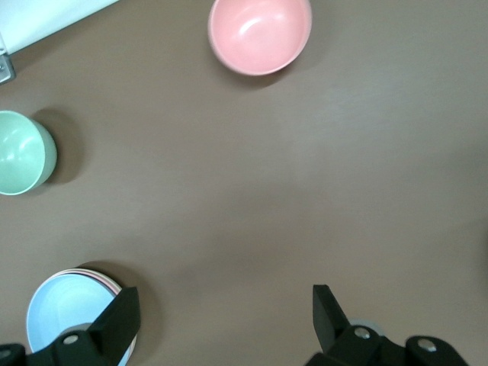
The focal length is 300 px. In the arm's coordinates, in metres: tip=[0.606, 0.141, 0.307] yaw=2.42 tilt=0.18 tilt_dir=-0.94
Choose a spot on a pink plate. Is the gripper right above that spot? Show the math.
Pink plate: at (256, 36)
Spot straight below the gripper: (270, 207)
Error right in the image ≈ -0.018 m
Error up in the image ≈ 0.256 m
Image right, in the arm's axes = (cos(yaw), sin(yaw)) = (cos(2.42), sin(2.42)) = (-0.751, 0.661)
Image up, in the arm's axes = (-sin(yaw), cos(yaw)) = (-0.661, -0.751)
Move = error right * image right + error up * image up = -0.018 * (-0.751, 0.661) + 0.256 * (-0.661, -0.751) = (-0.156, -0.204) m
Target = tip + move = (0.606, 0.141) + (-0.156, -0.204) = (0.450, -0.063) m
Length of the move = sqrt((-0.156)^2 + (-0.204)^2) = 0.257 m
Lined up (within 0.02 m)? 0.257 >= 0.02, so no
